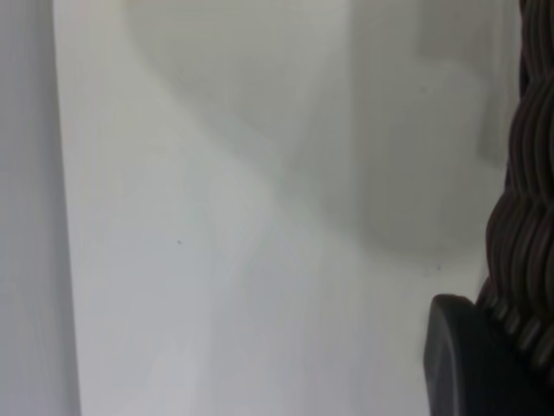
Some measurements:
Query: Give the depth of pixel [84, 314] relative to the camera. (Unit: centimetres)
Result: 33.4 cm
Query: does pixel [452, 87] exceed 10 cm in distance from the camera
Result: yes
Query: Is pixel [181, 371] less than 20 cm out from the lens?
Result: no
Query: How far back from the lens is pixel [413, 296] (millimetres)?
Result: 215 mm
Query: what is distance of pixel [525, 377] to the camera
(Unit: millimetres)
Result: 94 mm
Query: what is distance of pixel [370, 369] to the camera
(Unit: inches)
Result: 9.0 in
